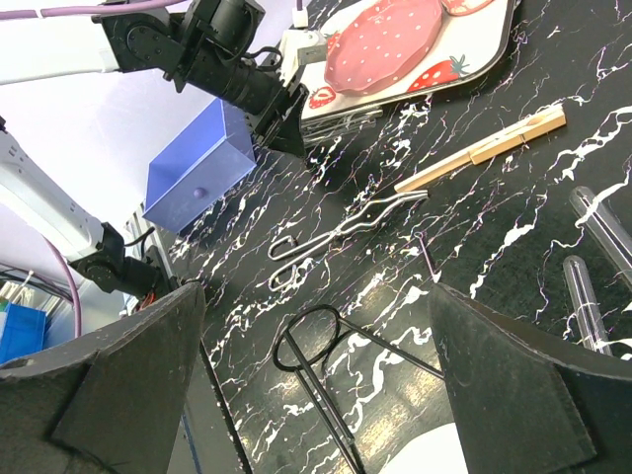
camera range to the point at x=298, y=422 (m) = 0.40
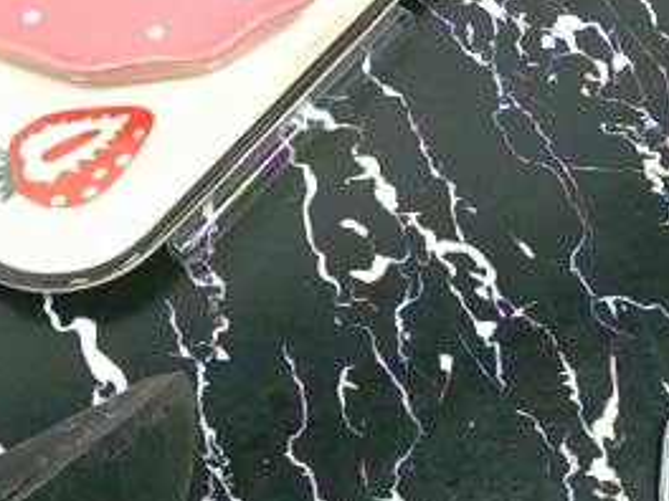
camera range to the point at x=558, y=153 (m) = 0.42
